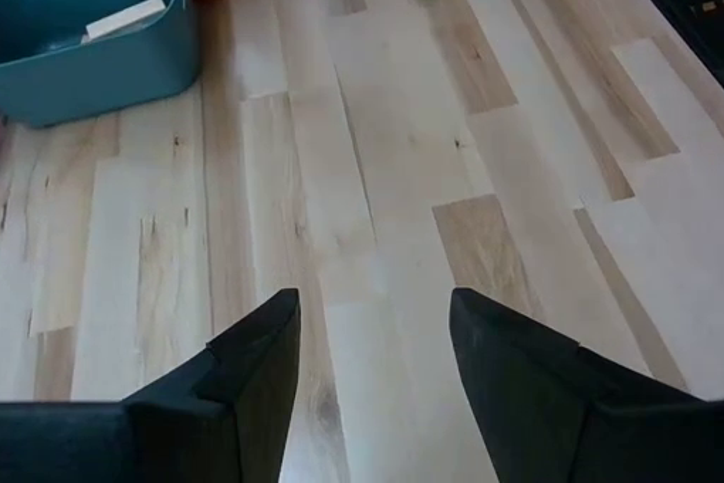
Please state the horizontal and vertical adjustment that aligns the gripper's axis with the teal tray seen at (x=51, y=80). Use centimetres. -> left 24.1 centimeters, up 4.5 centimeters
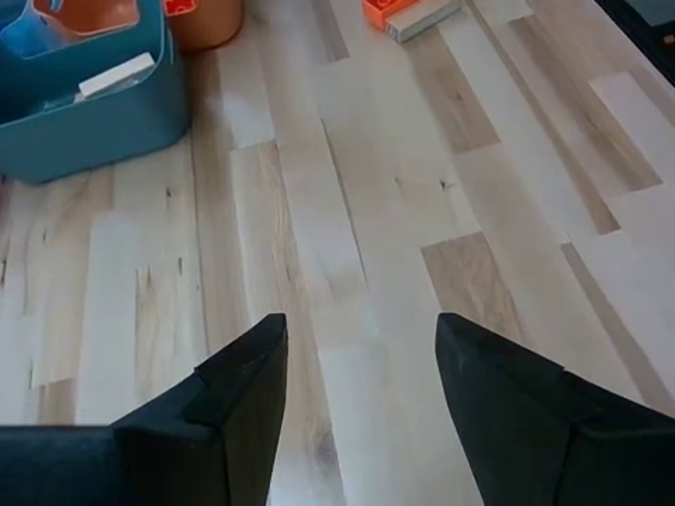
Please state the horizontal and vertical adjustment that aligns the gripper's axis with the teal tray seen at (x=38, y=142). Use centimetres. -> left 24.9 centimeters, up 1.7 centimeters
